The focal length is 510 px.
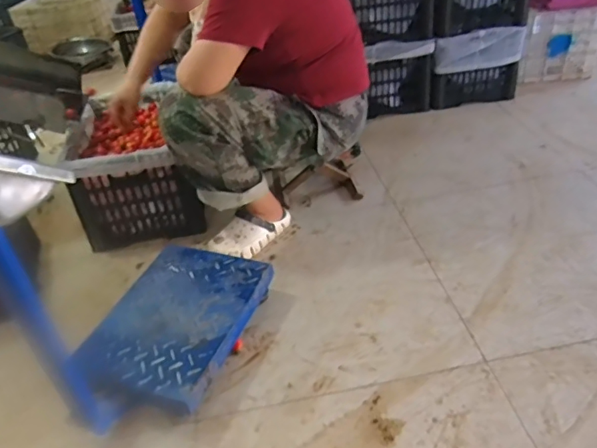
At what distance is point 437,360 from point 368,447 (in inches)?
9.50

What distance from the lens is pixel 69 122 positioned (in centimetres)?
134.6

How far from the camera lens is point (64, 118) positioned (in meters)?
1.330

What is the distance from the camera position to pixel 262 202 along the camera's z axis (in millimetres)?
1391

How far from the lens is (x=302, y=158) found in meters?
1.274

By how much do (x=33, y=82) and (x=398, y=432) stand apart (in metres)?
1.377

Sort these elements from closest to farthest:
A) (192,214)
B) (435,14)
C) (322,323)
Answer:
(322,323)
(192,214)
(435,14)

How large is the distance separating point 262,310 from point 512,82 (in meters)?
1.423

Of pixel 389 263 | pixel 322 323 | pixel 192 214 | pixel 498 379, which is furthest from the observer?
pixel 192 214

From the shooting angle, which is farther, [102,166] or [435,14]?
[435,14]

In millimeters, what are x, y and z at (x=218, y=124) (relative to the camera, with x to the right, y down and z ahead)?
(-178, -221, 1125)

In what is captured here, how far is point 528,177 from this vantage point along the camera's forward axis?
162.9 centimetres

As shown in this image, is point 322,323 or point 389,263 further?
point 389,263

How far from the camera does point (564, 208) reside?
1.400 m

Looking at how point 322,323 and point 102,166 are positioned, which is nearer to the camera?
point 322,323

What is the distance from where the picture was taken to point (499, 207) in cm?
139.8

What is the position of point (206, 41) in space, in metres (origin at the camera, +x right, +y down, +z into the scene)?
(-0.191, -0.381, 1.053)

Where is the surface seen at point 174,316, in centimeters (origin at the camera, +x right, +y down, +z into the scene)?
(-26.8, 20.0, 109.6)

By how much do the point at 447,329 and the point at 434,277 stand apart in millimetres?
168

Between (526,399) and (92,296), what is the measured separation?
101.2 centimetres

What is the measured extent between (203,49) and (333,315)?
0.651m

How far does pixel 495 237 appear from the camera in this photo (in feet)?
4.291

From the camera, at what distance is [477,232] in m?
1.334
